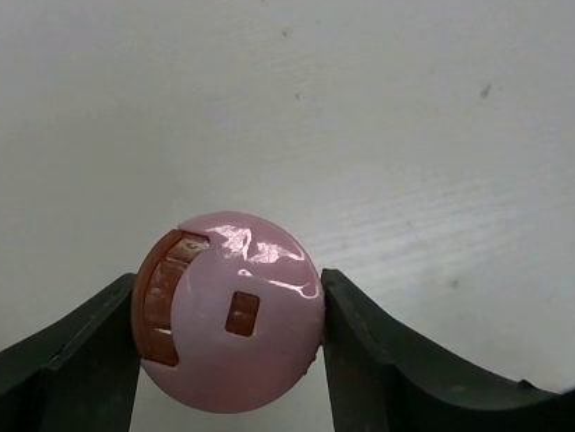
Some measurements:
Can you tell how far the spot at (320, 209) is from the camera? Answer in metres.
0.244 metres.
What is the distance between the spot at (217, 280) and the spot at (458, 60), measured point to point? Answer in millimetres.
It's about 191 millimetres.
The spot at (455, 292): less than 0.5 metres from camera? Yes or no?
yes
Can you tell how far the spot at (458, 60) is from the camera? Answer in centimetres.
Estimated at 26.2 centimetres.
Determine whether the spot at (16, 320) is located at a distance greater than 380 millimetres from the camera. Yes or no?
no
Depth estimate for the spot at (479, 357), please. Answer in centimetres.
The camera is 23.3 centimetres from the spot at (479, 357).
